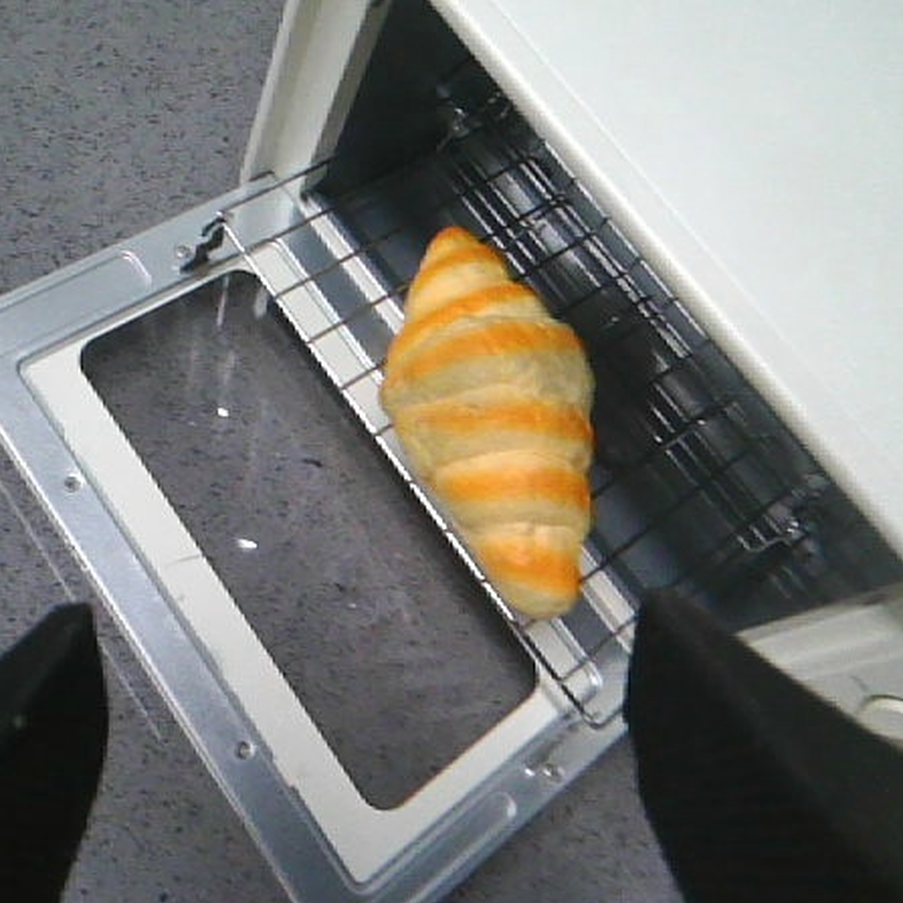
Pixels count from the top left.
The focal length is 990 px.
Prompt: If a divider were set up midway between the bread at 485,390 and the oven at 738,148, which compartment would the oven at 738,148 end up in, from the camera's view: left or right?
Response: right

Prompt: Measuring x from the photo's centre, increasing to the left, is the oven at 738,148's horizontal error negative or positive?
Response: negative

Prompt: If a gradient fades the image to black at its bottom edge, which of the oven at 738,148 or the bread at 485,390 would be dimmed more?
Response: the bread

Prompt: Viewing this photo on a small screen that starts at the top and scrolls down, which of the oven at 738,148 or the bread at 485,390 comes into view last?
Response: the bread

